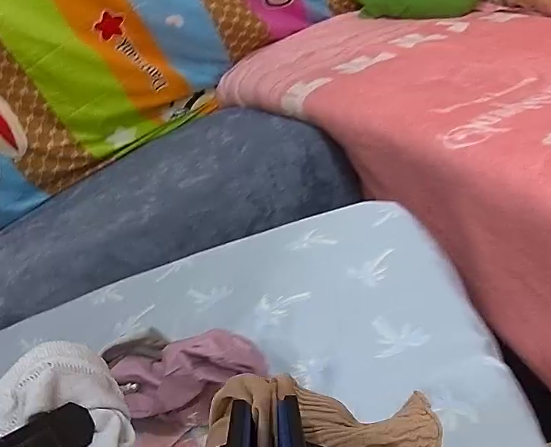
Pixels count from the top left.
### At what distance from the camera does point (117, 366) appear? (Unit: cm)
35.1

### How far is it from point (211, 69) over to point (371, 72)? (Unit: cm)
44.4

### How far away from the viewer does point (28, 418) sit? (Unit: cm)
15.0

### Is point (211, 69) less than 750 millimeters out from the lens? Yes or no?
No.

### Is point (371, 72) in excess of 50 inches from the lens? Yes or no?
No.

